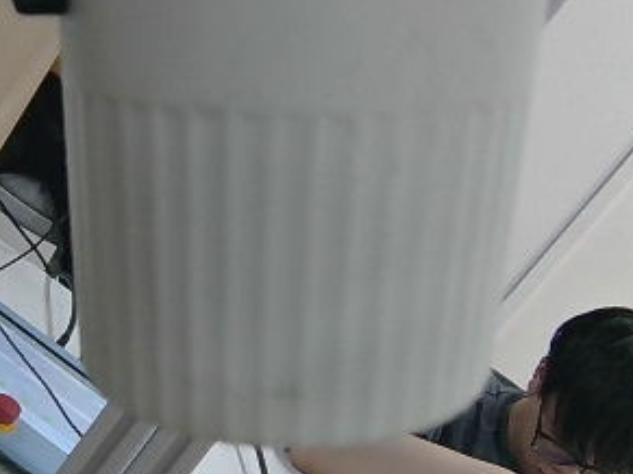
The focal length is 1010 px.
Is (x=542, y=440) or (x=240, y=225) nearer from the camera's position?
(x=240, y=225)

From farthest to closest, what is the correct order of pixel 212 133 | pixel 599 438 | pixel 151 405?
pixel 599 438
pixel 151 405
pixel 212 133

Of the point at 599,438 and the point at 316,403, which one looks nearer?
the point at 316,403

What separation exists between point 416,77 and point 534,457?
49.56 inches

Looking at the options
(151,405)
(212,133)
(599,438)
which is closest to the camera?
(212,133)

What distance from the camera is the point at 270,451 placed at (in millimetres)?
1271

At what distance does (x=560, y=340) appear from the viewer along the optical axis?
4.355ft

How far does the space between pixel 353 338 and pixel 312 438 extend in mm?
19

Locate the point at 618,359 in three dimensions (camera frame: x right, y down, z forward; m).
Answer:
(0.364, 0.151, 1.264)

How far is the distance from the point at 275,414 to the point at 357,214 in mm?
36

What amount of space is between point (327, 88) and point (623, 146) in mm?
2390

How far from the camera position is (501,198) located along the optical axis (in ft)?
0.53

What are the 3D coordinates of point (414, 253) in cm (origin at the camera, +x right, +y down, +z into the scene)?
(1.5, 0.3, 15.4)

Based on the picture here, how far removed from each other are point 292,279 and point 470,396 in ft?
0.14

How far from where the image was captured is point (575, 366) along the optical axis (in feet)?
4.19

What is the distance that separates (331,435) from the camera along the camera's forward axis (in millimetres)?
163

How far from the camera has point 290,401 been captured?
6.32 inches

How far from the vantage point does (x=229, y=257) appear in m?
0.15

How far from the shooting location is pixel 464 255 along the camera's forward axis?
159 mm

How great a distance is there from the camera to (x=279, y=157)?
0.472ft

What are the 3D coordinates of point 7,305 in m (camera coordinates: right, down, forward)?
(-0.360, 0.079, 1.142)
